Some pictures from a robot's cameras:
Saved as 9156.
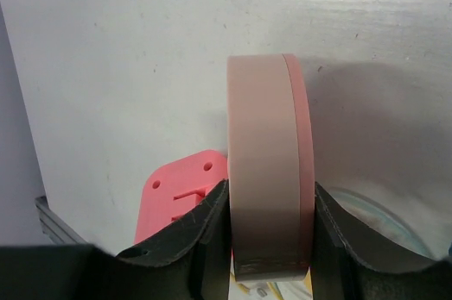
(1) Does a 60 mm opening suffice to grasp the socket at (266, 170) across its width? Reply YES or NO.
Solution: YES.
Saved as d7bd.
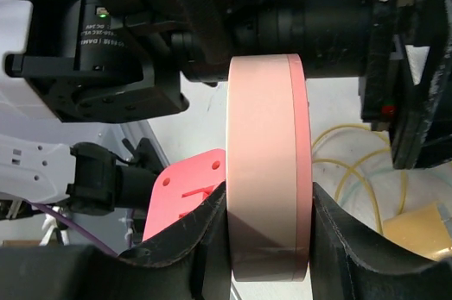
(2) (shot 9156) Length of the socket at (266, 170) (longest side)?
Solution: Roughly 87 mm.
